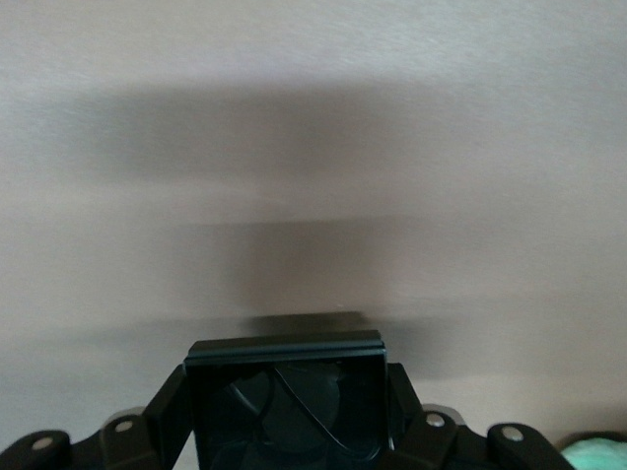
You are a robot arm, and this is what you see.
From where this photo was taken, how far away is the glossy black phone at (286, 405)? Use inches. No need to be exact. about 5 inches
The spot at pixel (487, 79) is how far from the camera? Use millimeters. about 123 millimeters
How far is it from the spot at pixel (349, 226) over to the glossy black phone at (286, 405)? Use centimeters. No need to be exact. about 7 centimeters
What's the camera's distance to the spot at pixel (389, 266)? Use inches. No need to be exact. about 6 inches
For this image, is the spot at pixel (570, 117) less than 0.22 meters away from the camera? yes
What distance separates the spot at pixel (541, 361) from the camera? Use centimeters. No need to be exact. about 16 centimeters
